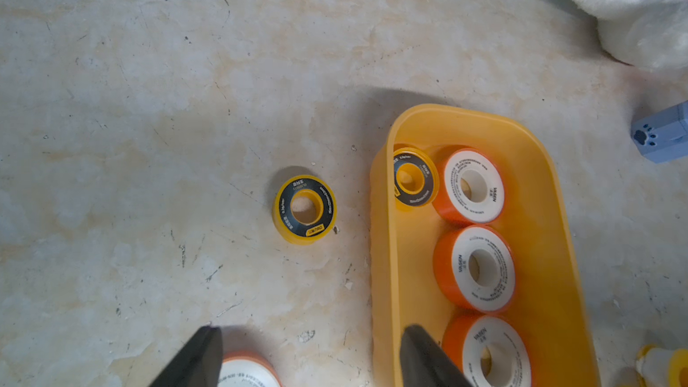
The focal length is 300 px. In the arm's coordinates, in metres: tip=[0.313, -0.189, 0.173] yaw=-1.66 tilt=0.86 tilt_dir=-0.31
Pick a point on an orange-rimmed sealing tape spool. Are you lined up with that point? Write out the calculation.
Orange-rimmed sealing tape spool: pixel (470, 196)
Where the gripper would land if lowered vertically: (271, 309)
Error right in the picture ≈ 0.191 m
Error up in the picture ≈ 0.095 m
Picture right, in the arm's axes = (cos(yaw), sin(yaw)) = (cos(-1.66), sin(-1.66)) = (-0.089, -0.996)
Picture up, in the arm's axes = (-sin(yaw), cos(yaw)) = (0.996, -0.089)
Move = error right × picture right + error up × picture up = 0.191 × (-0.089, -0.996) + 0.095 × (0.996, -0.089) = (0.078, -0.199) m
New position = tip + move = (0.313, -0.189) + (0.078, -0.199) = (0.391, -0.388) m
Length of the move = √(0.078² + (-0.199)²) = 0.214 m
Lined up (within 0.02 m)? 0.214 ≥ 0.02, so no
